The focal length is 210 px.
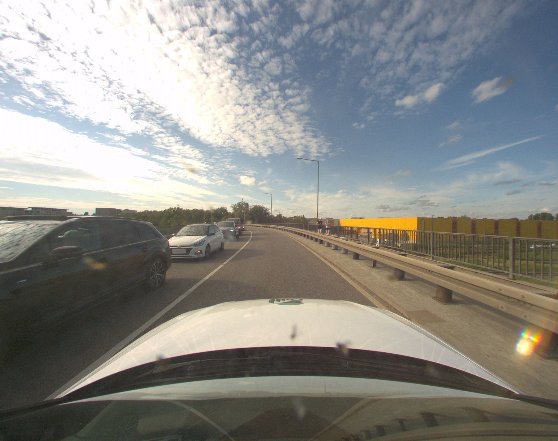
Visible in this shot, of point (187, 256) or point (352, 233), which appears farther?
point (352, 233)

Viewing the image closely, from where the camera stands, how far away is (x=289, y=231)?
2596 centimetres

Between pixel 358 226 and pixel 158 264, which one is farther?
pixel 358 226

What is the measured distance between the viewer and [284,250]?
1095 centimetres

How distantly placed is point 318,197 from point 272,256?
55.4 ft

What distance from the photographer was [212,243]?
9.36m

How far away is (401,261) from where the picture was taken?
4375mm

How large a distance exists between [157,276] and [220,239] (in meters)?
6.14

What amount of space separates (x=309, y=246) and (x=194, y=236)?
250 inches

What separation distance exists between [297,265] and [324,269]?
1.02 meters

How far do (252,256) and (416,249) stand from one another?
6722 mm

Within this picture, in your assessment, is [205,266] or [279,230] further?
[279,230]

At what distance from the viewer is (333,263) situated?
7.28 m

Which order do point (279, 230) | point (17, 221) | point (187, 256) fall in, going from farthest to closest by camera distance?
point (279, 230) > point (187, 256) > point (17, 221)

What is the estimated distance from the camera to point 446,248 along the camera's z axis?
22.6 feet

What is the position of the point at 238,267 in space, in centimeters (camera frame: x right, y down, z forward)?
(-146, 160, 693)

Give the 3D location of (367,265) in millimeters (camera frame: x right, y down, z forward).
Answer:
(2612, 1404, 6460)

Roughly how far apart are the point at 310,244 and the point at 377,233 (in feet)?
12.4

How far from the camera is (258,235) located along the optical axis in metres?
22.7

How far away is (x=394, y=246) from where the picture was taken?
9.91 meters

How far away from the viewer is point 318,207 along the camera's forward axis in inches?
971

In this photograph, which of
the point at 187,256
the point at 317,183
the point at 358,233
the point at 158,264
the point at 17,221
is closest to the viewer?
the point at 17,221

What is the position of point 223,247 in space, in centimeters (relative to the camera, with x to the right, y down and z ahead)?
(-328, 152, 1148)
